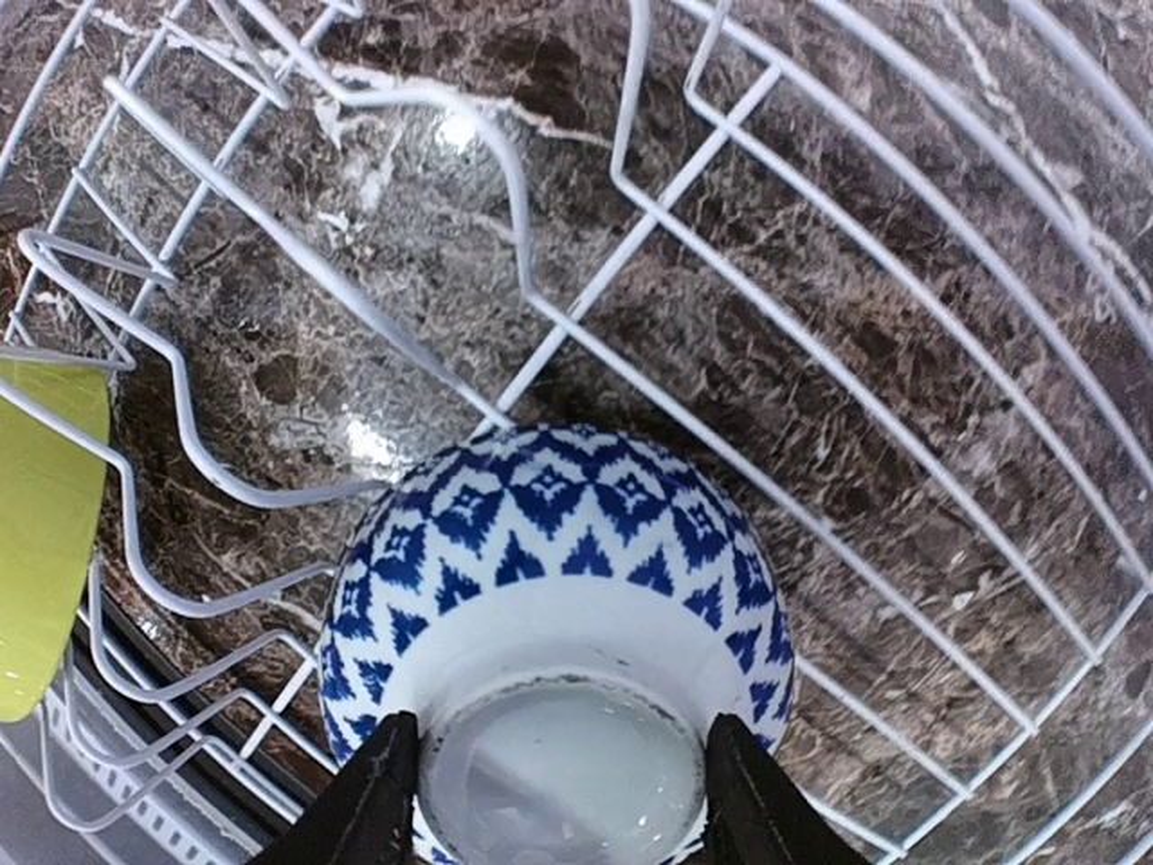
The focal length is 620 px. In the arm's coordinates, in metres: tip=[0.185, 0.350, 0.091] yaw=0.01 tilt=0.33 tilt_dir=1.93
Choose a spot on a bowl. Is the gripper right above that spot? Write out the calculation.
Bowl: pixel (553, 593)
Where the gripper would land: (562, 747)
Offset right in the image ≈ -0.003 m
Offset up in the image ≈ 0.025 m
Image right, in the arm's axes = (cos(yaw), sin(yaw)) = (cos(0.01), sin(0.01)) = (1.000, 0.010)
Image up, in the arm's axes = (-sin(yaw), cos(yaw)) = (-0.010, 1.000)
Move = offset right * image right + offset up * image up = -0.003 * (1.000, 0.010) + 0.025 * (-0.010, 1.000) = (-0.003, 0.025) m
Goal = tip + move = (0.185, 0.350) + (-0.003, 0.025) = (0.182, 0.375) m
Length of the move = sqrt((-0.003)^2 + 0.025^2) = 0.025 m
Lined up (within 0.02 m)? 0.025 >= 0.02, so no
